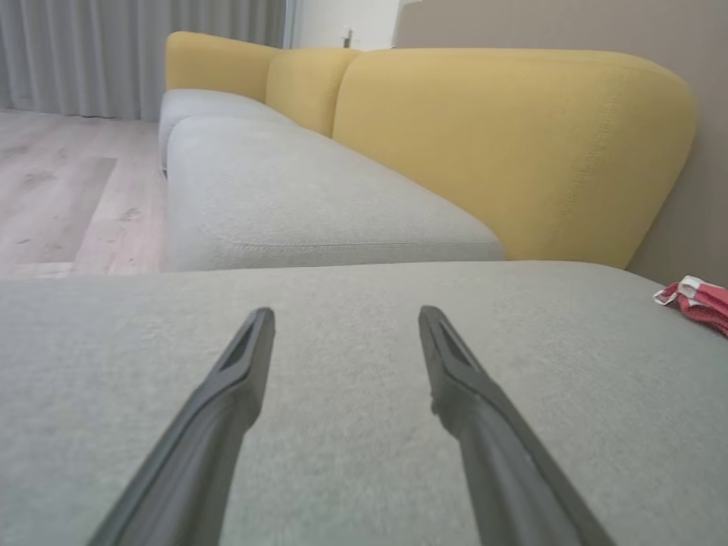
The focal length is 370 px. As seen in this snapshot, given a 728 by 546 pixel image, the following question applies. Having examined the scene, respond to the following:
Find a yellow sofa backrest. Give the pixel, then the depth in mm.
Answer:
(503,144), 771 mm

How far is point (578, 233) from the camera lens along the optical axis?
0.703m

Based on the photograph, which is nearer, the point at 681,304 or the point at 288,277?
the point at 288,277

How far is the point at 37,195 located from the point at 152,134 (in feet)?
4.594

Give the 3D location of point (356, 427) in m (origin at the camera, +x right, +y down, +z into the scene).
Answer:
(-0.004, 0.082, 0.193)

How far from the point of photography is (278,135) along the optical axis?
3.443 feet

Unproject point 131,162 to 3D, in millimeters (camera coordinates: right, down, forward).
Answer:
(-1169, -558, 1814)

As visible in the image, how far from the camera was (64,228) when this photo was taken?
1085 mm

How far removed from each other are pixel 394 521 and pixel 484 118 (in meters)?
0.828

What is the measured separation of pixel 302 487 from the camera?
0.516 feet

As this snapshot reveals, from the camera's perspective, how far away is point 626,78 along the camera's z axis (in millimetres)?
616

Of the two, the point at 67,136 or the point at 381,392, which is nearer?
the point at 381,392

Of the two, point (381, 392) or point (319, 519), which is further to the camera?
point (381, 392)

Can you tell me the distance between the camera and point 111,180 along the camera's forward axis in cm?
153.7

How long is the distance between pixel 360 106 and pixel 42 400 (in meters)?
1.316

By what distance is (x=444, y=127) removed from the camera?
926mm

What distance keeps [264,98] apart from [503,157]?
2.058 meters

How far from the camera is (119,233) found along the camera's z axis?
44.00 inches
